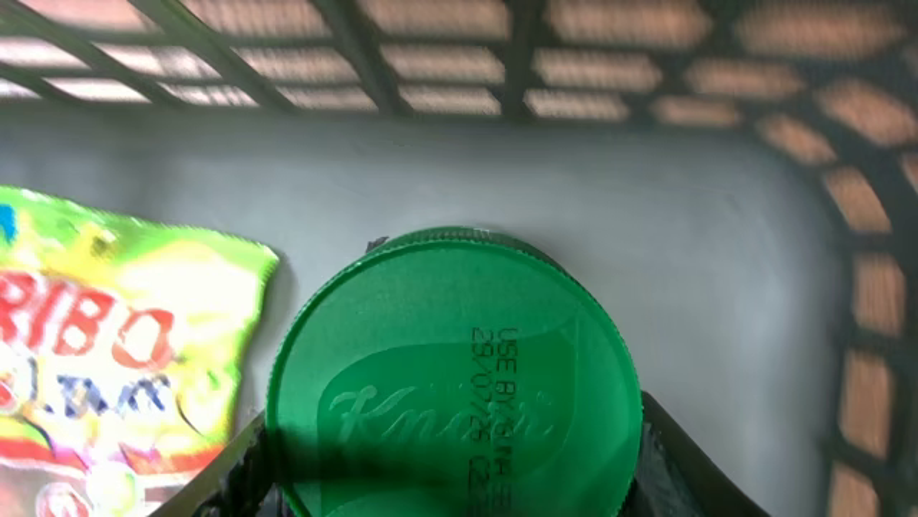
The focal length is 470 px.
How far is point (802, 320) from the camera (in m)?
0.15
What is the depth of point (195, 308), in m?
0.15
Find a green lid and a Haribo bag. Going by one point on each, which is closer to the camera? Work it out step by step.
Green lid: at (453, 392), depth ≈ 6.7 cm
Haribo bag: at (132, 292), depth ≈ 15.2 cm
Compare the depths: 6.7 < 15.2
Answer: green lid
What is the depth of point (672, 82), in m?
0.11
